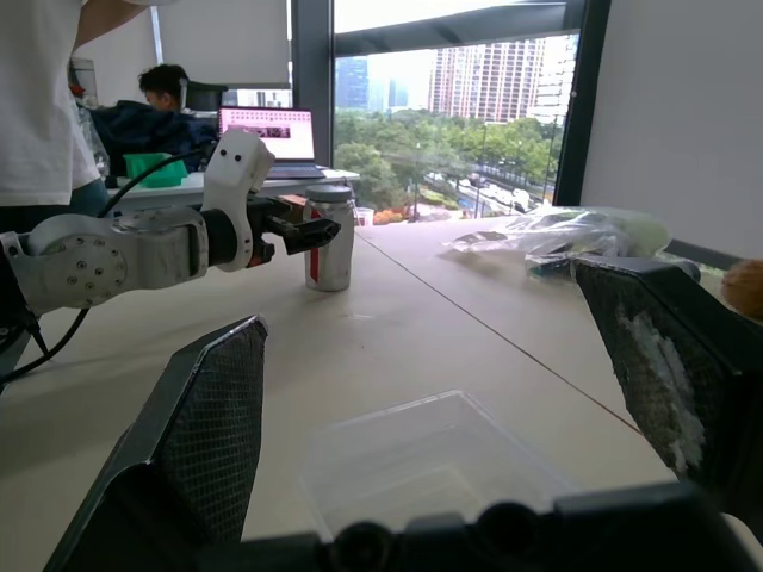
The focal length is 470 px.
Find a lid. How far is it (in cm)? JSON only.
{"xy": [322, 193], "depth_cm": 46.8}
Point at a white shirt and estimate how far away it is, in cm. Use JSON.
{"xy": [45, 157], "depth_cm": 89.9}
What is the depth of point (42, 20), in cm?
84.0
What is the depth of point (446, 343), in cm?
41.8
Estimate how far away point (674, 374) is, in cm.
6.8
